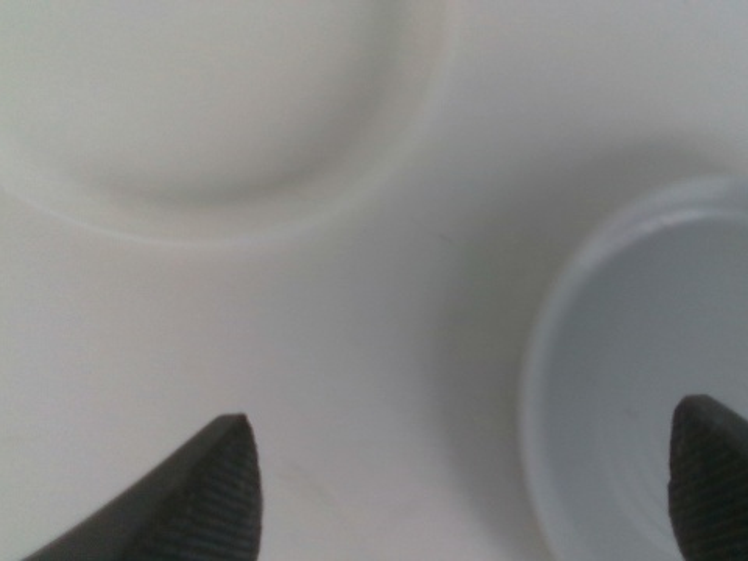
Suppose the picture is rotated 270 degrees counterclockwise. Is the white bowl seen at (x=184, y=108) then in the bottom or top half?

Top

If the robot kept only the right half of the image, would the part of the grey bowl seen at (x=730, y=359) still be visible?

Yes

Going by the picture, should the grey bowl seen at (x=730, y=359) be shifted right or left to make it more off-centre?

Right

